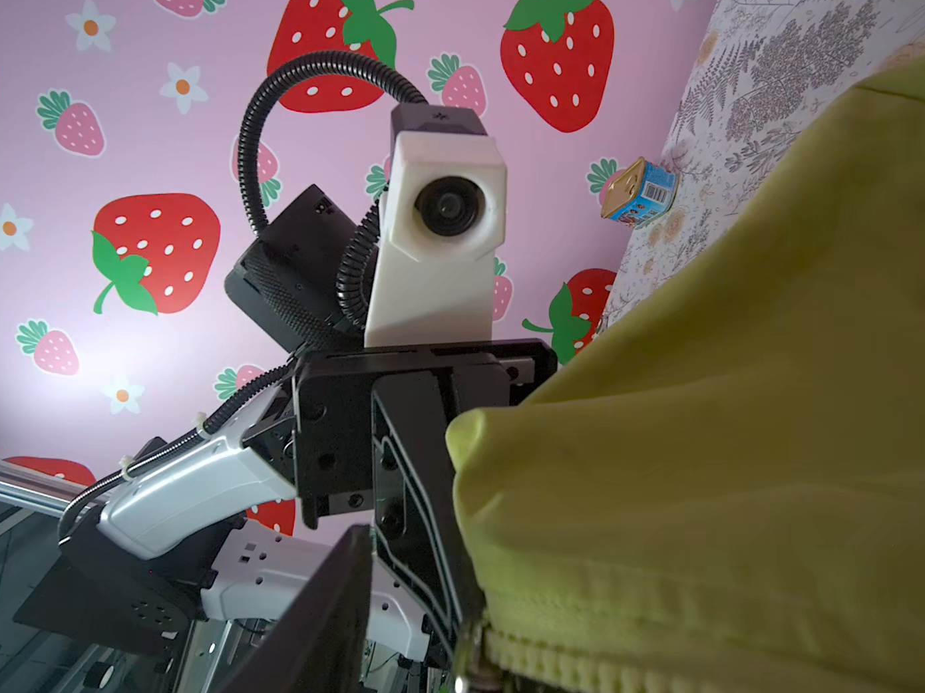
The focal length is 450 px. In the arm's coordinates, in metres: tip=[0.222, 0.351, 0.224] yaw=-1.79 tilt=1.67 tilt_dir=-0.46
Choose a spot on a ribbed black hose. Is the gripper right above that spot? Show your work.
Ribbed black hose: pixel (74, 506)
Going straight down, the gripper lands: right of the picture
Offset right in the picture ≈ -0.247 m
Offset up in the picture ≈ 0.216 m
Picture right, in the arm's axes = (cos(yaw), sin(yaw)) = (cos(-1.79), sin(-1.79)) = (-0.217, -0.976)
Picture up, in the arm's axes = (-sin(yaw), cos(yaw)) = (0.976, -0.217)
Move = offset right × picture right + offset up × picture up = -0.247 × (-0.217, -0.976) + 0.216 × (0.976, -0.217) = (0.264, 0.194) m
Target = tip + move = (0.222, 0.351) + (0.264, 0.194) = (0.486, 0.545) m
Length of the move = √(0.264² + 0.194²) = 0.328 m
Lined up (within 0.02 m)? 0.328 ≥ 0.02, so no
